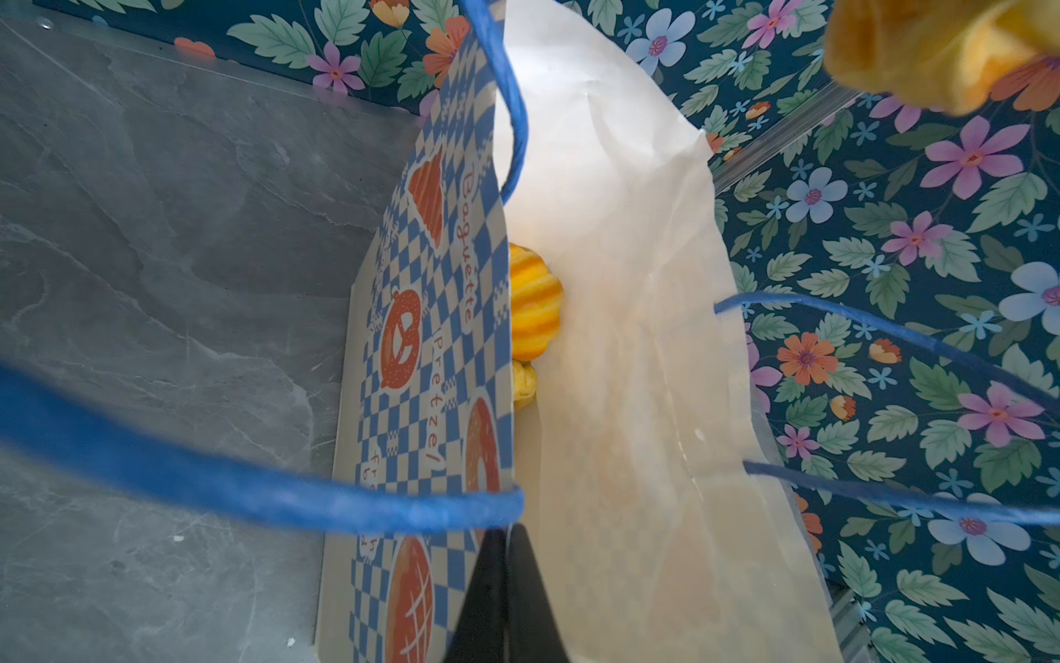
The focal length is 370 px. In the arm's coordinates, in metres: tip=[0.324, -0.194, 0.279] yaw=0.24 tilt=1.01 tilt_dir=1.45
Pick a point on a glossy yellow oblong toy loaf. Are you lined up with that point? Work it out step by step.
Glossy yellow oblong toy loaf: at (535, 286)
Spot straight below the gripper: (351, 533)
Gap right in the picture: about 0.089 m
Gap up in the picture: about 0.163 m
Picture right, in the arm's axes = (cos(yaw), sin(yaw)) = (cos(0.24), sin(0.24)) = (0.971, 0.238)
Picture up, in the arm's axes = (-sin(yaw), cos(yaw)) = (-0.238, 0.971)
Move = gap right * picture right + gap up * picture up = 0.089 * (0.971, 0.238) + 0.163 * (-0.238, 0.971) = (0.048, 0.179) m
Target = tip + move = (0.324, -0.194) + (0.048, 0.179) = (0.372, -0.015) m
Length of the move = sqrt(0.048^2 + 0.179^2) = 0.185 m
Lined up (within 0.02 m)? 0.185 >= 0.02, so no
